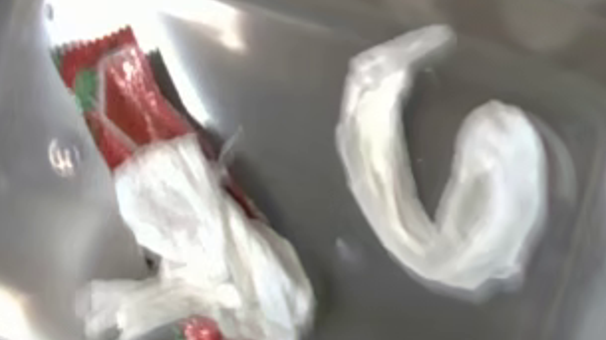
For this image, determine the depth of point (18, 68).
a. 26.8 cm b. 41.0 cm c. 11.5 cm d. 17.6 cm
a.
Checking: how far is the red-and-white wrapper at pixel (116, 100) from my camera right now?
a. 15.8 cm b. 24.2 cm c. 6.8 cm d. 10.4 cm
b.
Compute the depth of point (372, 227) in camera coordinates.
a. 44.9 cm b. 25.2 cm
b.
